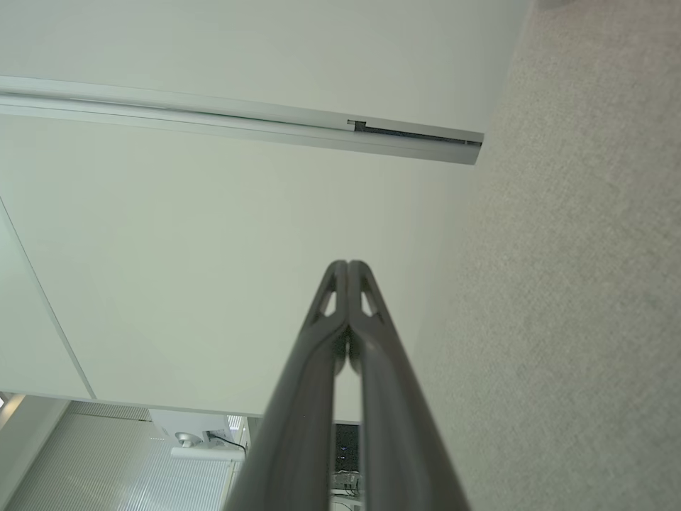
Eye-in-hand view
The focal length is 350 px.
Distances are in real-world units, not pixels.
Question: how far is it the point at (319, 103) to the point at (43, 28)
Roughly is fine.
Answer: approximately 48 cm

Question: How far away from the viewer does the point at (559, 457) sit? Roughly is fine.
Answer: approximately 19 cm

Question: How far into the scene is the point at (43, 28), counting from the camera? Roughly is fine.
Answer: approximately 57 cm

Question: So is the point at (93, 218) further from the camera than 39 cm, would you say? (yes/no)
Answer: yes

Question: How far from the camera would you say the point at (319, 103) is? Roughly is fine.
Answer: approximately 63 cm

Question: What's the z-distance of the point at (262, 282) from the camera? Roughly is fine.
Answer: approximately 89 cm

